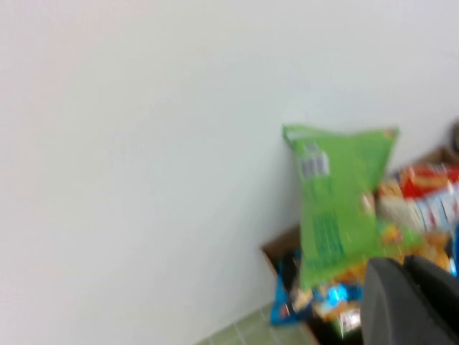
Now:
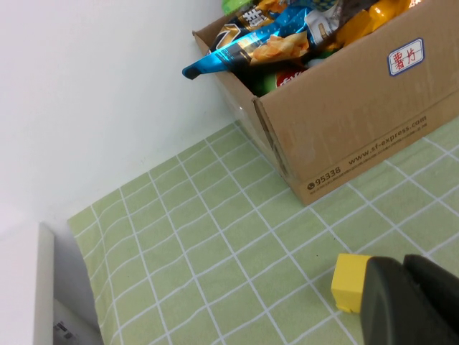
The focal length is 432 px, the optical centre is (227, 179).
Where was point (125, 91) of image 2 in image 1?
[197, 286]
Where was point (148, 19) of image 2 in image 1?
[222, 238]
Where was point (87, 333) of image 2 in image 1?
out of view
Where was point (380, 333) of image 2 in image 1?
on the gripper
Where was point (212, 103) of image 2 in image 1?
[268, 281]
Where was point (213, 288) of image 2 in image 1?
out of view
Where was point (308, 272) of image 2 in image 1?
out of view
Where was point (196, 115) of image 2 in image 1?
[253, 291]
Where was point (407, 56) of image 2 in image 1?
hidden
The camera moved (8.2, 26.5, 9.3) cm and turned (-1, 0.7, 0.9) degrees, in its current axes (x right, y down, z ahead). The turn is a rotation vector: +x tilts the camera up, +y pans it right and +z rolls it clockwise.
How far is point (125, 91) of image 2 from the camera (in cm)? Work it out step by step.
Match in image 1: (197, 286)
Lens distortion: small
With the camera's turn undone = (197, 286) rotated by (1, -0.7, -0.9) degrees = (193, 279)
Parallax in y = 279 - 91 = 188 px
Pixels from centre = 279 - 179 = 100 px
Depth = (focal length × move down - pixels from centre × move ahead) / parallax = (432 × 26.5 - 100 × 9.3) / 188 = (11448 - 930) / 188 = 10518 / 188 = 55.9 cm
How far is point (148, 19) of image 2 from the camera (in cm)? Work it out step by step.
Match in image 1: (222, 238)
Lens distortion: small
With the camera's turn undone = (222, 238) rotated by (1, -0.7, -0.9) degrees = (218, 230)
Parallax in y = 230 - 19 = 211 px
Pixels from centre = 230 - 179 = 51 px
Depth = (focal length × move down - pixels from centre × move ahead) / parallax = (432 × 26.5 - 51 × 9.3) / 211 = (11448 - 474.3) / 211 = 10973.7 / 211 = 52.0 cm
